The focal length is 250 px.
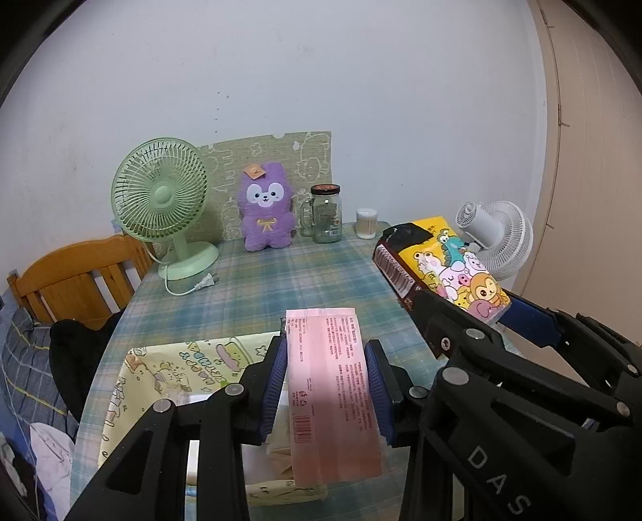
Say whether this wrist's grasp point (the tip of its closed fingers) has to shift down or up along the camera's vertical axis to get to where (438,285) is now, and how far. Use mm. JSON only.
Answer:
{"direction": "up", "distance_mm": 33}

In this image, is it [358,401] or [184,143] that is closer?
[358,401]

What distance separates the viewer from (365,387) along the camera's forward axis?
105mm

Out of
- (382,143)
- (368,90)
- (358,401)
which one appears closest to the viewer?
(358,401)

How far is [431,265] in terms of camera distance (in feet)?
0.393

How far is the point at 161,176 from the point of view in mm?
365

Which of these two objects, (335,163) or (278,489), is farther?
(335,163)

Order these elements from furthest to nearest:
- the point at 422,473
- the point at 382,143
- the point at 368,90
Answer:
the point at 382,143
the point at 368,90
the point at 422,473

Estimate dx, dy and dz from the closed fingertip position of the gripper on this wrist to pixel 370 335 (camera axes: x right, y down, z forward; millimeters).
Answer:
(70, 48, 230)

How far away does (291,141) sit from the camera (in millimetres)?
572

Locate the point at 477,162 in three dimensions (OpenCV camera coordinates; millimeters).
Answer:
(568, -440, 708)

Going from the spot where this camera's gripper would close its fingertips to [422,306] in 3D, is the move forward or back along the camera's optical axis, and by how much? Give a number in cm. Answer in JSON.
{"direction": "back", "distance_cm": 2.1}

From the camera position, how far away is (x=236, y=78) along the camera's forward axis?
1.431ft

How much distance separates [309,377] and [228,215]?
0.632 metres

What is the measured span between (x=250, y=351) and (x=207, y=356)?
0.049 metres

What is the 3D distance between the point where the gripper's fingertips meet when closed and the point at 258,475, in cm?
18.2

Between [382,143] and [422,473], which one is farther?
[382,143]

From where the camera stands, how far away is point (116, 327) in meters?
0.372

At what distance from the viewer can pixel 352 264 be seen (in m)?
0.533

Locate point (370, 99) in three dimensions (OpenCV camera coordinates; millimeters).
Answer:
(131, -504, 542)

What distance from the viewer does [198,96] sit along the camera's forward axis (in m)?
0.435

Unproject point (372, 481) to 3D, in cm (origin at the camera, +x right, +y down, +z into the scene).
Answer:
(5.0, 20.3, 18.4)

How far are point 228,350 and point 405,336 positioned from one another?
0.252 meters

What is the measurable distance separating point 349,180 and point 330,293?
38.4 cm

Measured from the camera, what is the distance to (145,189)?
35.5 cm

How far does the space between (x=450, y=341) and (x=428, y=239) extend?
65 millimetres

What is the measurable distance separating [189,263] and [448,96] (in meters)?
0.915
